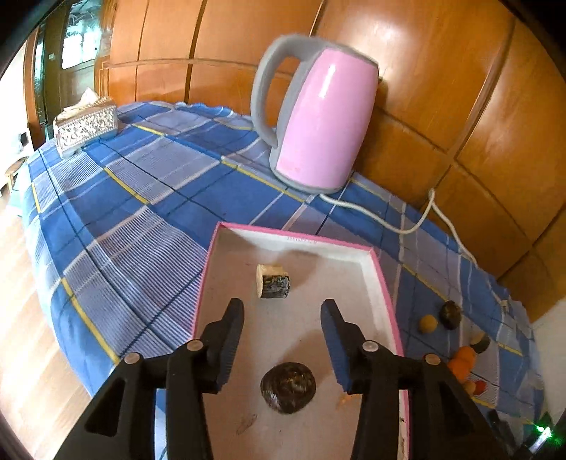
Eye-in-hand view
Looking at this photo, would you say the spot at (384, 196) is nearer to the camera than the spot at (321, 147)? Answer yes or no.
no

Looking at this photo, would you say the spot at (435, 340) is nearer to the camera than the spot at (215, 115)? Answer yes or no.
yes

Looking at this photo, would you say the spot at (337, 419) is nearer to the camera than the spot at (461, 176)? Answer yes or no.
yes

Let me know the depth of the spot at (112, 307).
about 15.6 centimetres

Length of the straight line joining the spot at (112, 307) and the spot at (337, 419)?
about 23.3 centimetres

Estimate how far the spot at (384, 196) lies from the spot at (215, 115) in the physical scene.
about 48.3 centimetres

